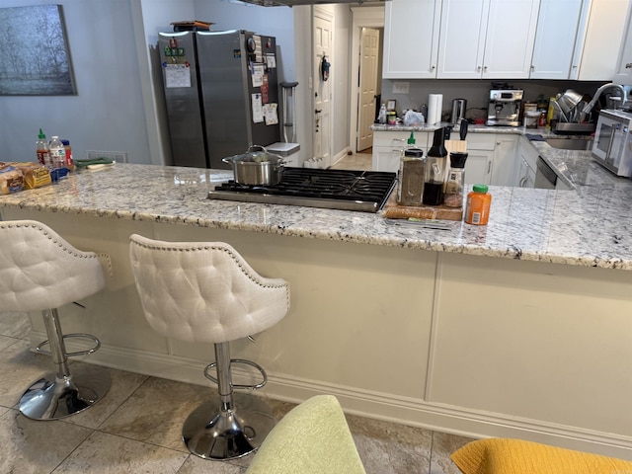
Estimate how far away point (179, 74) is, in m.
4.027
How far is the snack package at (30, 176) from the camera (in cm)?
215.0
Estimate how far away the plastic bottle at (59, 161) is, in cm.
240.2
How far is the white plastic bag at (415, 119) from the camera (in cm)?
436.3
